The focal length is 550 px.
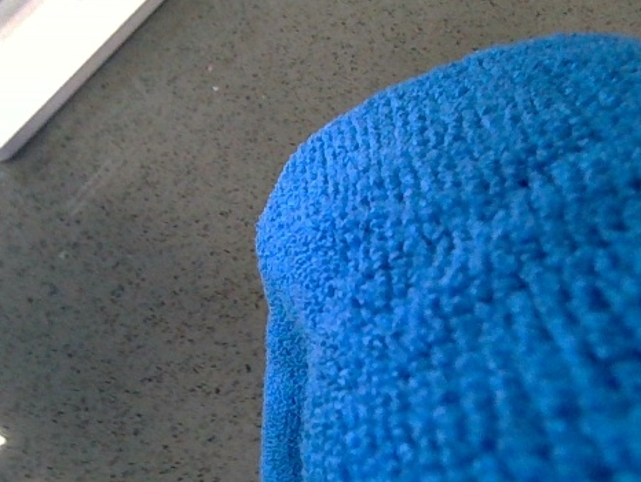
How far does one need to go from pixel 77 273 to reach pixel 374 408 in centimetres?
28.0

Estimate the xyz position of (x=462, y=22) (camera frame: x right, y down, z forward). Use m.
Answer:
(0.083, -0.127, 0.327)

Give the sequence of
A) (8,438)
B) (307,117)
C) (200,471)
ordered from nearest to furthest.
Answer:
(200,471), (8,438), (307,117)

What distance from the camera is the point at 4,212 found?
0.33 m

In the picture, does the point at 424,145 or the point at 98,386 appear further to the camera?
the point at 98,386

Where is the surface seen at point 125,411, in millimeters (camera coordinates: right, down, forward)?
(-94, 82, 261)

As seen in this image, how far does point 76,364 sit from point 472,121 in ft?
0.87

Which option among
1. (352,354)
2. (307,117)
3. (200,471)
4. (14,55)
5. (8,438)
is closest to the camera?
(352,354)

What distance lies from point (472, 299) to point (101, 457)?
24.8 centimetres

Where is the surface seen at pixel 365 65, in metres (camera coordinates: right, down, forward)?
(0.026, -0.102, 0.327)

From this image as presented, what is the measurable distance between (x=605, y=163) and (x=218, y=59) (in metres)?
0.32

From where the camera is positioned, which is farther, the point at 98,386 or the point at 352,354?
the point at 98,386

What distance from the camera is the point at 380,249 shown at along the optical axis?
2.60 inches

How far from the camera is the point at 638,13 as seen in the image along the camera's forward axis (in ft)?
1.00

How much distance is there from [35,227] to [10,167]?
54mm

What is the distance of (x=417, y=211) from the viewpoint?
66mm

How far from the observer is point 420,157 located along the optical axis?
0.07 metres

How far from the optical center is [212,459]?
0.794 ft

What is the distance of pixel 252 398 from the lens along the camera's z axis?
251mm

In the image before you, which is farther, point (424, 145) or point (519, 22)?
point (519, 22)

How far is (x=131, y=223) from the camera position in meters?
0.31

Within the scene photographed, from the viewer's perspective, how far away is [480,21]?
325 mm

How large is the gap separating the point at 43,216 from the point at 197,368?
0.14 metres
